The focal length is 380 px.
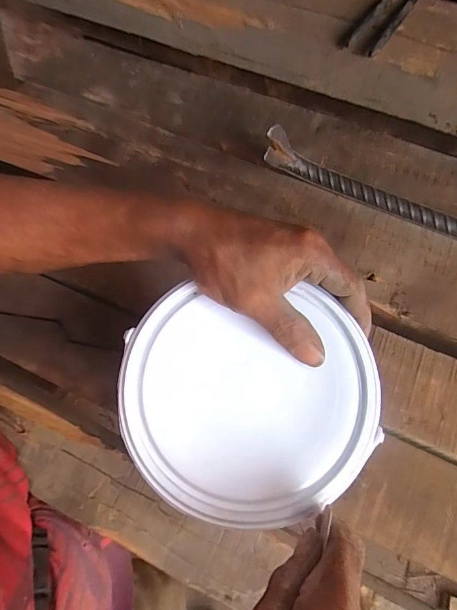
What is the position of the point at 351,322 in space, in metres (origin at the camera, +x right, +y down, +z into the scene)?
(0.091, 0.013, 0.279)

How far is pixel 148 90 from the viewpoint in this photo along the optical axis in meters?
0.609

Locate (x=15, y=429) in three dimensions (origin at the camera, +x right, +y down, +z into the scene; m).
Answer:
(-0.221, 0.129, 0.393)

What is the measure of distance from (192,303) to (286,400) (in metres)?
0.098

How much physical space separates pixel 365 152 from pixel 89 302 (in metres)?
0.457

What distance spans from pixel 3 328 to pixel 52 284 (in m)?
0.080

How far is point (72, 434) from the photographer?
1.287ft

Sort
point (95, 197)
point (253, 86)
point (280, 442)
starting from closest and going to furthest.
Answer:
point (280, 442) → point (95, 197) → point (253, 86)

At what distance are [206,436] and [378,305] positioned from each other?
0.326m

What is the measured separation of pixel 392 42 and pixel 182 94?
0.305m

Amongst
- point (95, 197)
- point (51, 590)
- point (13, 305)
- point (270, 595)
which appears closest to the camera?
point (270, 595)

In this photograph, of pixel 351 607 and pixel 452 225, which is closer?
pixel 351 607

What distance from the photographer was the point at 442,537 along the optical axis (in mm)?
395

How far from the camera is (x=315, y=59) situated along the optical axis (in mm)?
525

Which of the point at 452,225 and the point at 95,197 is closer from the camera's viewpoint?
the point at 95,197

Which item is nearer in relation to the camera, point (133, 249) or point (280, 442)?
point (280, 442)

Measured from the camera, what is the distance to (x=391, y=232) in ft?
1.712

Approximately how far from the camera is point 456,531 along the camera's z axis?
1.295 ft

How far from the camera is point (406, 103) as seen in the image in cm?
52.3

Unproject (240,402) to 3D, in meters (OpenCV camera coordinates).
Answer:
(0.008, 0.069, 0.264)

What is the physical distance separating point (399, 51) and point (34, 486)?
0.657 meters

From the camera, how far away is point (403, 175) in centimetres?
55.9

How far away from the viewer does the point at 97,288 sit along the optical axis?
50.0 cm
